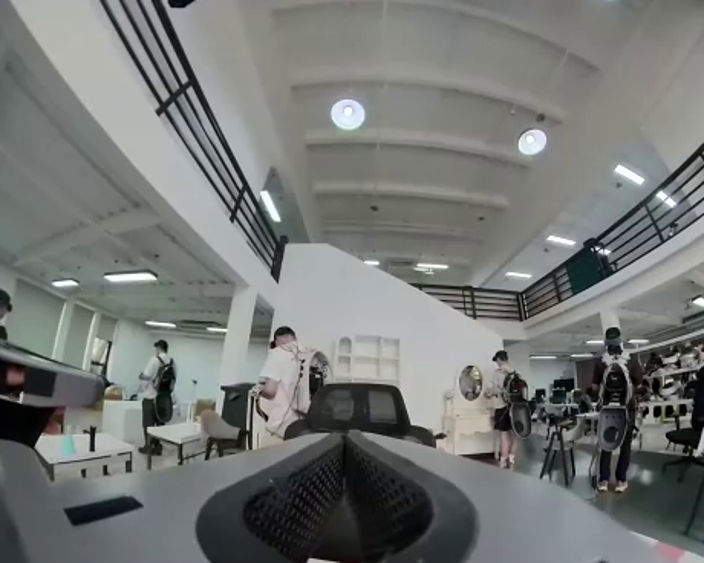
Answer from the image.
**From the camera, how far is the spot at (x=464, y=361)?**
145.1 in.

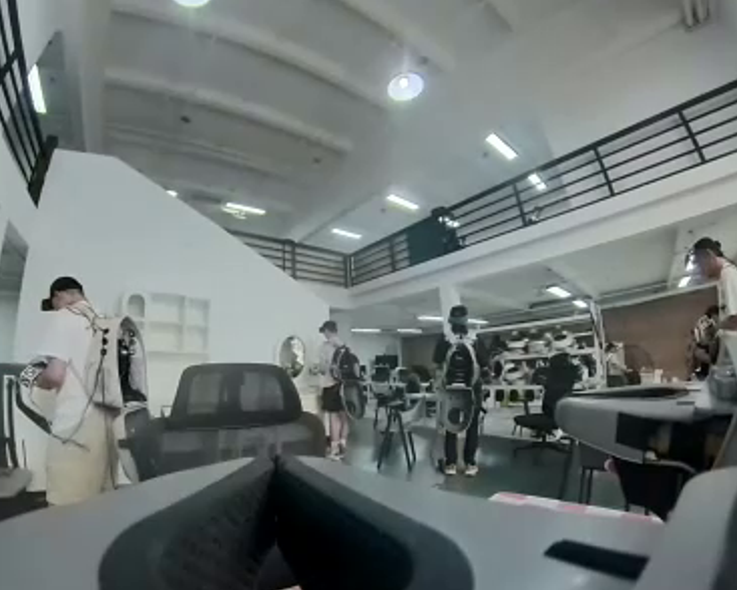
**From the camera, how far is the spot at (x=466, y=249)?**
211.6 in.

